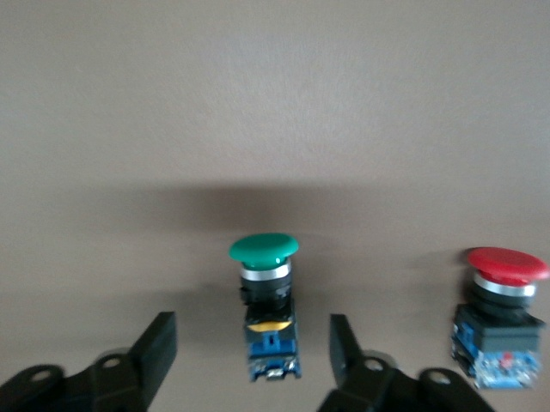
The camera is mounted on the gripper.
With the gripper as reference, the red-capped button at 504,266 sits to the right.
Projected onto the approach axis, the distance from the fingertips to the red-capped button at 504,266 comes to 0.7 inches.
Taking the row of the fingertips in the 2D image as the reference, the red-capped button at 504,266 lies above it.
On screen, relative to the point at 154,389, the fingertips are higher.
